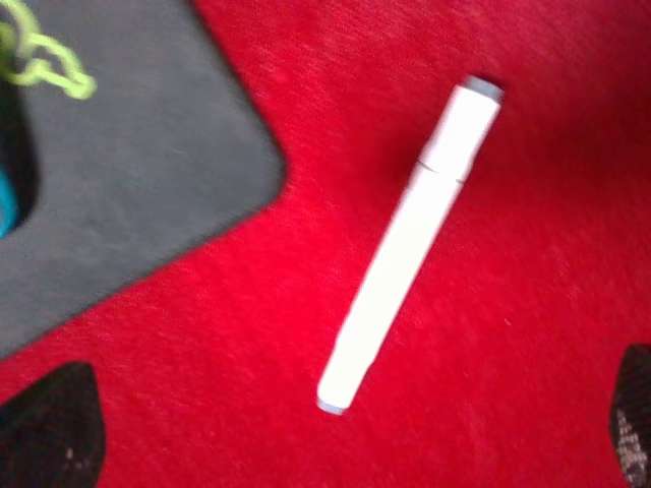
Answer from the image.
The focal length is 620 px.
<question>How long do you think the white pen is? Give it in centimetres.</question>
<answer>15.2 centimetres</answer>
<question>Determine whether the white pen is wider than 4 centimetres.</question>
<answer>nope</answer>
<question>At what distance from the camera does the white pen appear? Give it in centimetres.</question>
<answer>24.8 centimetres</answer>
